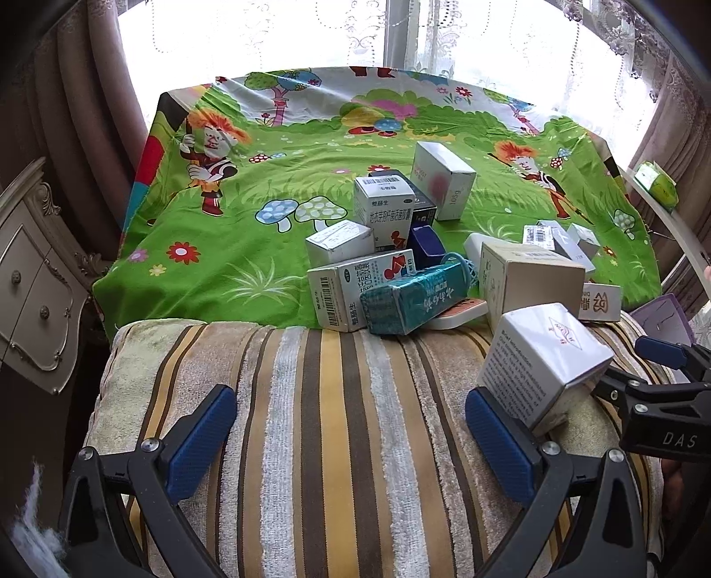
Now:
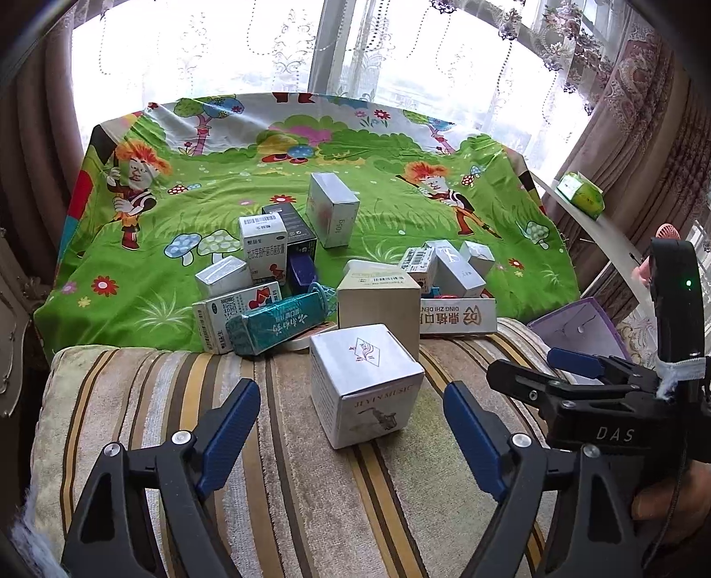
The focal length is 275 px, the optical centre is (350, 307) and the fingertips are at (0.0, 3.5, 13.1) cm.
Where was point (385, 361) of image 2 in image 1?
[584, 344]
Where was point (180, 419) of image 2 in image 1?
[320, 422]
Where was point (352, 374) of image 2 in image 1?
[564, 358]
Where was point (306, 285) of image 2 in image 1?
[438, 256]
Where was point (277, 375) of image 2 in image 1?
[434, 359]
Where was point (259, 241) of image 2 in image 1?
[385, 203]
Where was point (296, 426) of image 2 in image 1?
[468, 423]
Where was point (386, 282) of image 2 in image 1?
[543, 258]
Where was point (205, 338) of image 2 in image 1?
[327, 311]
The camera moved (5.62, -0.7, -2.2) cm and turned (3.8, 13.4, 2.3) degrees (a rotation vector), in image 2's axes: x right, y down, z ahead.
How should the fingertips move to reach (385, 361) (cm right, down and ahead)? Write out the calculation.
In image 1: (584, 344)
Lens distortion: too large to triangulate
Estimated depth ~ 11.8 cm
Right of the camera = (x - centre x) * depth / focal length = (385 - 350) * 11.8 / 275 = 1.5 cm
Down from the camera = (y - centre y) * depth / focal length = (361 - 307) * 11.8 / 275 = 2.3 cm
From the fingertips = (right, down, depth) - fingertips = (1.5, 2.3, 11.8) - (0.0, 3.5, 13.1) = (1.5, -1.2, -1.3) cm
Is that point where the fingertips would close? maybe
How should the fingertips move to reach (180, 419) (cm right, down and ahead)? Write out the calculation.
In image 1: (320, 422)
Lens distortion: too large to triangulate
Estimated depth ~ 11.6 cm
Right of the camera ~ -9.0 cm
Down from the camera ~ 5.9 cm
From the fingertips = (right, down, depth) - fingertips = (-9.0, 5.9, 11.6) - (0.0, 3.5, 13.1) = (-9.0, 2.4, -1.5) cm
Is that point where the fingertips would close? no
